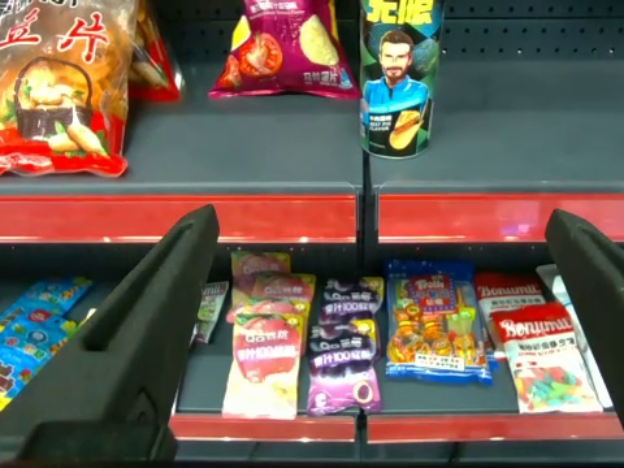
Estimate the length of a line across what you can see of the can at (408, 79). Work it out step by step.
Real size ~ 6.1 cm
Endpoints: (360, 79), (436, 79)
Apparent size = 436 - 360 = 76 px
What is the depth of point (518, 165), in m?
0.367
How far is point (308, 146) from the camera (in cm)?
39.4
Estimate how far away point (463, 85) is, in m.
0.507
